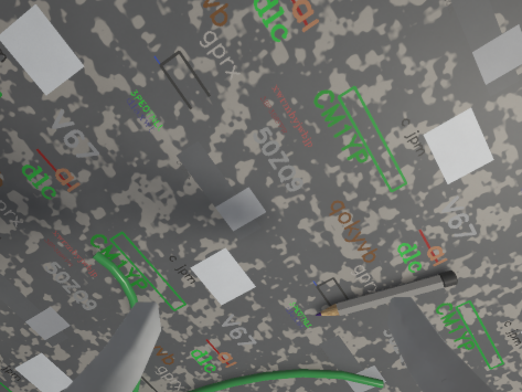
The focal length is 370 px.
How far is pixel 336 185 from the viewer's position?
0.227 metres

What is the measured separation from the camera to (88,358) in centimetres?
28.9

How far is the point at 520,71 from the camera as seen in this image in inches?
7.76

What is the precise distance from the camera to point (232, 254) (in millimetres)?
249

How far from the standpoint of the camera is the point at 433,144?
21.5 centimetres

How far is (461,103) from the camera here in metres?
0.205

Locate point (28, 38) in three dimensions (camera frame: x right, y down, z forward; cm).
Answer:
(-12.5, -8.5, 20.5)

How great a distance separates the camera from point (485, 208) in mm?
228

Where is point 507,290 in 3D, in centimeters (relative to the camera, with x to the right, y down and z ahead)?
(17.0, 6.6, 24.9)

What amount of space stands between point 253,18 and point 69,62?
10.4 cm

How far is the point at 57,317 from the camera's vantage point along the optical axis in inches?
10.86

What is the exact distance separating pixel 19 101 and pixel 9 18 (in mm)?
44

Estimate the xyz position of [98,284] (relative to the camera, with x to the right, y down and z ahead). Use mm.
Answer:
(-112, 61, 263)

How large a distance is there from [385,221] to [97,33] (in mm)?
199

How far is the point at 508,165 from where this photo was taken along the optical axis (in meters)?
0.217
